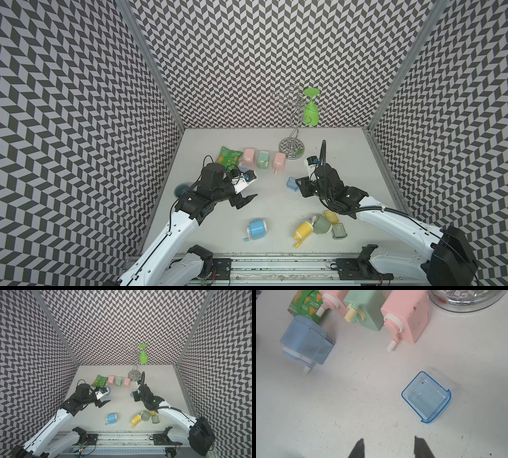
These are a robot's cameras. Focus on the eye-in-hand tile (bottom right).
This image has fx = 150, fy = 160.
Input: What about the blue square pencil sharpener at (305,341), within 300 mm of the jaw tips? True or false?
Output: True.
